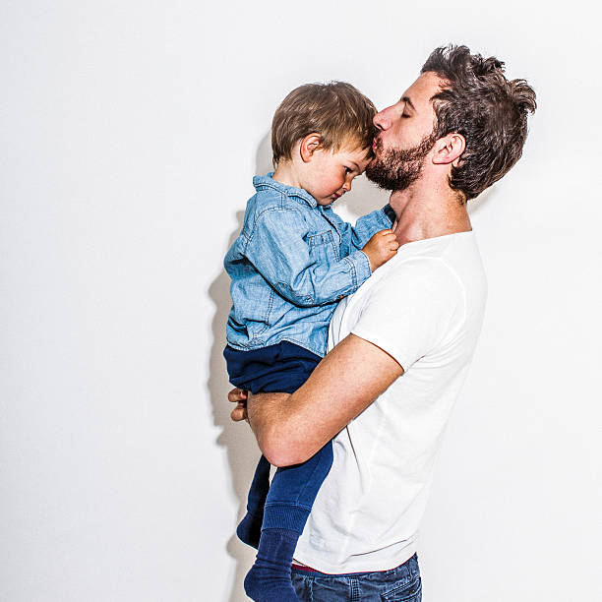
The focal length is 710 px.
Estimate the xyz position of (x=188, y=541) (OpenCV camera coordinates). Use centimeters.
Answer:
(-37, 80, 236)

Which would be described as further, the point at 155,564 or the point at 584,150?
the point at 155,564

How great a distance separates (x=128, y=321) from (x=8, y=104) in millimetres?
771

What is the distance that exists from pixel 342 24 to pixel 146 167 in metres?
0.72

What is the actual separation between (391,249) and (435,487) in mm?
919

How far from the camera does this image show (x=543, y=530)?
80.7 inches

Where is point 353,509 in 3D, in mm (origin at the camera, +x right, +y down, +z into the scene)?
(111, 437, 1494)

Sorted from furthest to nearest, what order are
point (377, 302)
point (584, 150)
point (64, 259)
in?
point (64, 259), point (584, 150), point (377, 302)

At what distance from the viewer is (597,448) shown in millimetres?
1980

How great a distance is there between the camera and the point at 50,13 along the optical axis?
2178 millimetres

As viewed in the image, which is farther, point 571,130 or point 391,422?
point 571,130

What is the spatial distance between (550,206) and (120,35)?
1.35m

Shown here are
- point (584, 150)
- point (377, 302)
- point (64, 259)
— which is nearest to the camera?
point (377, 302)

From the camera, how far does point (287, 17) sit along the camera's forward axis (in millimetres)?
2037

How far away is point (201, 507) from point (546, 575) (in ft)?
3.55

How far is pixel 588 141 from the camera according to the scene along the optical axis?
1.88m

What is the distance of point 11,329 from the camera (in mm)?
2332

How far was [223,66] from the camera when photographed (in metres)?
2.10

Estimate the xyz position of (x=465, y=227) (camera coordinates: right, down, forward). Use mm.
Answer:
(362, -161, 1562)

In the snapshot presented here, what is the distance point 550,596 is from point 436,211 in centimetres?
125

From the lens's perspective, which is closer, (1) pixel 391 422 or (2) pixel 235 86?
(1) pixel 391 422

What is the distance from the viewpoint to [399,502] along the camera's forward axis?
60.3 inches

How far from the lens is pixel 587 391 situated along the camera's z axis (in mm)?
1969
